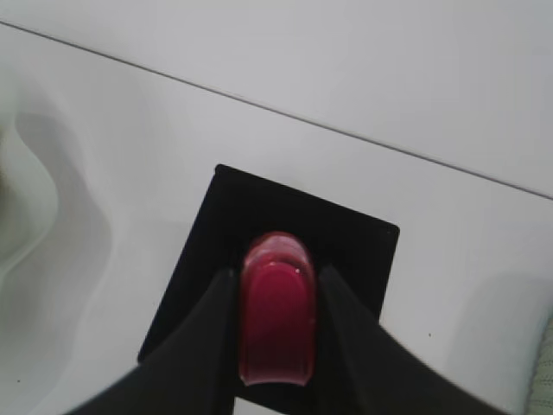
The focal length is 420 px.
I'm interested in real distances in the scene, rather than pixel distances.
[request] Work out how far the point at (475, 298) is from the point at (397, 384).
[reply] Somewhere around 21.9 centimetres.
[request] Nearer to camera: the point at (397, 384), or the point at (95, 226)?
[reply] The point at (397, 384) sits closer.
[request] i need the depth for the point at (475, 298)
[reply] Roughly 25.8 centimetres from the viewpoint.
[request] Depth to the point at (444, 202), please.
[reply] Around 27.5 centimetres.
[request] Which has the lower depth value, the point at (26, 216) or the point at (386, 340)?
[reply] The point at (386, 340) is nearer.
[request] what depth is the point at (428, 233) at
[reply] 26.8 centimetres.
[request] What's the straight distance from the point at (428, 233) over to the point at (444, 202)?
[reply] 2.4 centimetres or so.
